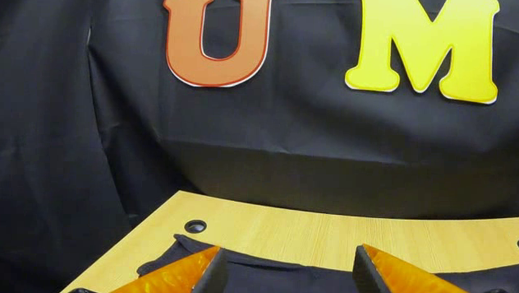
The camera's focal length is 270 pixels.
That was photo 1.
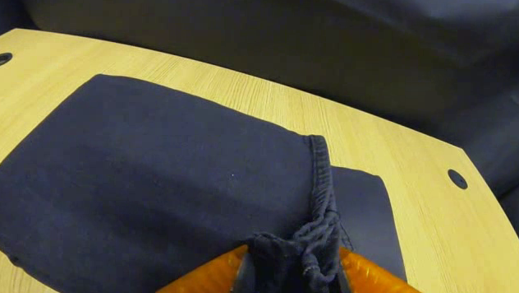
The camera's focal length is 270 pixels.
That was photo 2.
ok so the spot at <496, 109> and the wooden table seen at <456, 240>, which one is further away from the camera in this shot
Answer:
The spot at <496, 109>
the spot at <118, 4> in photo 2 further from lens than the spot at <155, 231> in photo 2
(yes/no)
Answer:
Yes
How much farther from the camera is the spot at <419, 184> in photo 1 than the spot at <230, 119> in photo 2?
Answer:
25 centimetres
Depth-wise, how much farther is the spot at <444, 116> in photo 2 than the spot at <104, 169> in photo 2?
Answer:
27 centimetres
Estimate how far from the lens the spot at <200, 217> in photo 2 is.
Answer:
17 centimetres
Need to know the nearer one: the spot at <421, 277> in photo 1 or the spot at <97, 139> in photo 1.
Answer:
The spot at <421, 277> in photo 1
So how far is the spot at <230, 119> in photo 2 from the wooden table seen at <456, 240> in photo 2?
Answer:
34 centimetres
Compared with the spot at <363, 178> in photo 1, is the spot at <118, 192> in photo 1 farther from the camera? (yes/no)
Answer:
Yes
